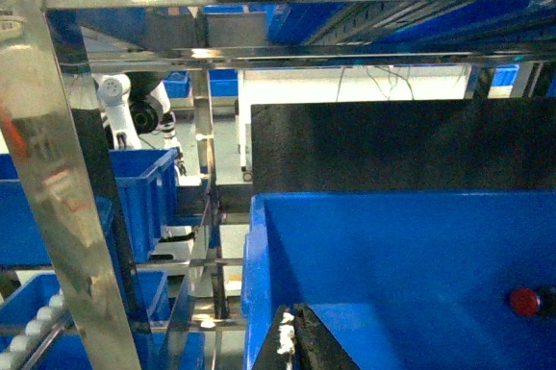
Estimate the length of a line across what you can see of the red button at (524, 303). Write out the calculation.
True size ≈ 3.7 cm
Endpoints: (524, 287), (524, 315)
Size in the image = 315 - 287 = 28 px
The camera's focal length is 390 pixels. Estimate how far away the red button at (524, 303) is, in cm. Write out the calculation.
Distance from the camera = focal length × true size / size in the image = 390 × 3.7 / 28 = 51.5 cm
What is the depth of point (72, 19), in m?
0.18
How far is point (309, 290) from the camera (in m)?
0.54
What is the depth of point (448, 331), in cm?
49.8
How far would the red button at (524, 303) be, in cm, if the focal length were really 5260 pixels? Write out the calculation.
Distance from the camera = focal length × true size / size in the image = 5260 × 3.7 / 28 = 695.1 cm
